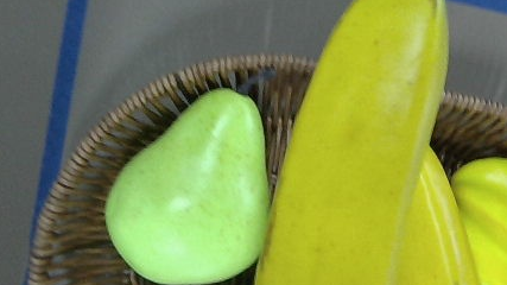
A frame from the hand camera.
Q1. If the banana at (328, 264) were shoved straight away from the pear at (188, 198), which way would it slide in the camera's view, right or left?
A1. right

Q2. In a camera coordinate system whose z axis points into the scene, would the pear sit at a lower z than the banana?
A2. no

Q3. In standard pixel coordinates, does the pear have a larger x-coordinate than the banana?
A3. no

